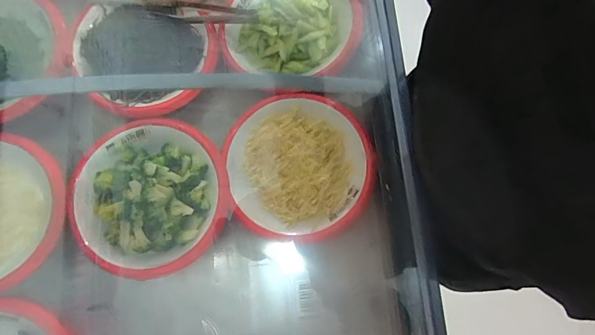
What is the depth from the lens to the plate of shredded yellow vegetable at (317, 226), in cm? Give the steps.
Edges: (224, 167), (376, 167)
Physical size across the view ≈ 29.8 cm
Size in the image = 376 − 224 = 152 px
Focal length ≈ 370 px
Distance = focal length × physical size ÷ size in the image = 370 × 29.8 ÷ 152 = 72.5 cm
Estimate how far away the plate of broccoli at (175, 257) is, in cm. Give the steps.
Edges: (66, 198), (232, 198)
Physical size across the view ≈ 31.4 cm
Size in the image = 232 − 66 = 166 px
Distance = focal length × physical size ÷ size in the image = 370 × 31.4 ÷ 166 = 70.0 cm
